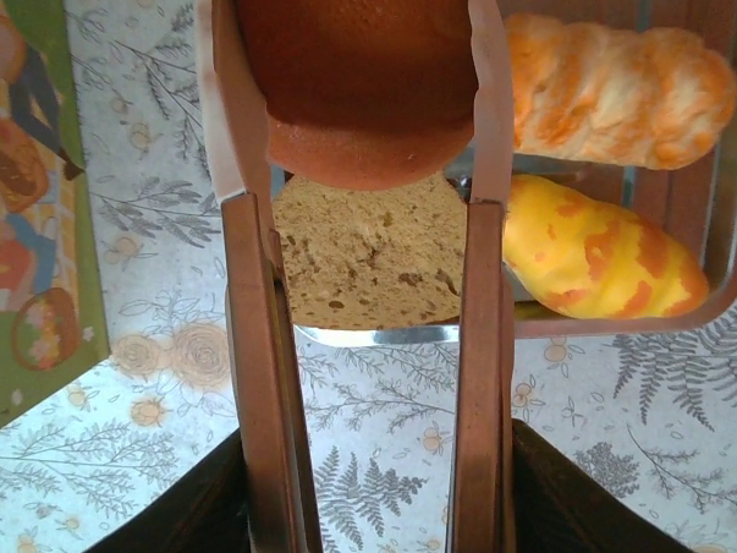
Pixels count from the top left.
For this image, determine the depth of the round bun @ 368,87. Answer in a sentence. I'd say 12.2 cm.
Check whether the distance from the camera to the spot at 410,450 is below 20 cm. No.
Which has the larger distance to the camera, the spot at 419,33 or the spot at 72,450? Answer in a sentence. I think the spot at 72,450.
camera to the spot at 405,277 distance pls
Tell me briefly. Depth: 24.5 cm.
